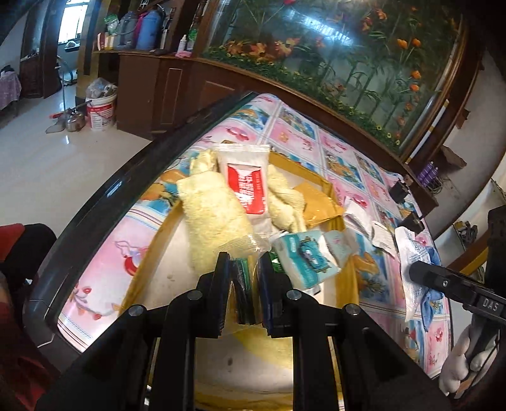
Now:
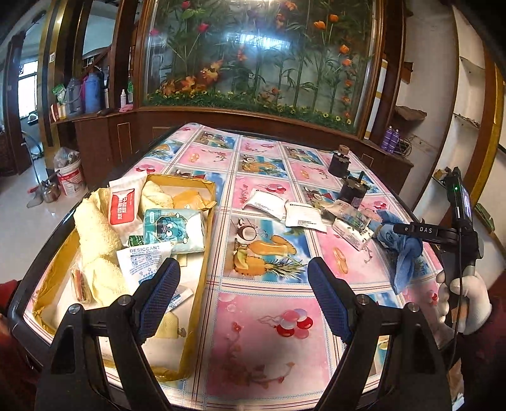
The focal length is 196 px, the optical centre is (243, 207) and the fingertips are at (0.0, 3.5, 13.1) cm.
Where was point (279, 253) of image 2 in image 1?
[370, 271]
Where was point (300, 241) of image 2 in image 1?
[380, 262]
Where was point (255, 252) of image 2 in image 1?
[356, 266]
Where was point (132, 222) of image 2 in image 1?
[261, 214]
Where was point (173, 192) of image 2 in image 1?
[291, 181]
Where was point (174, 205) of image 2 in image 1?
[304, 202]
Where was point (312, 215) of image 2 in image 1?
[388, 239]
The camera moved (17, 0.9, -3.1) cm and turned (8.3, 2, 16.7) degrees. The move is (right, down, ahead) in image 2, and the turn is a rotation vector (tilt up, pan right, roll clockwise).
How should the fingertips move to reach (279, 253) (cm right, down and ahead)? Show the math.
Same point in image 1: (370, 271)
Lens distortion: too large to triangulate
Depth by eye: about 27.8 cm
Right of the camera: about 5.3 cm
Down from the camera: about 6.8 cm
From the fingertips = (right, down, depth) - fingertips = (5.3, 6.8, 27.8) - (0.0, 3.5, 13.1) = (5.3, 3.3, 14.7) cm
Between the fingers? no
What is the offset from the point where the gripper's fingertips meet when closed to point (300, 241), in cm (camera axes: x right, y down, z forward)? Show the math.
Same point in image 1: (380, 262)
Lens distortion: too large to triangulate
Depth by eye: about 30.3 cm
Right of the camera: about 9.2 cm
Down from the camera: about 5.5 cm
From the fingertips = (right, down, depth) - fingertips = (9.2, 5.5, 30.3) - (0.0, 3.5, 13.1) = (9.2, 2.0, 17.2) cm
Between the fingers? no
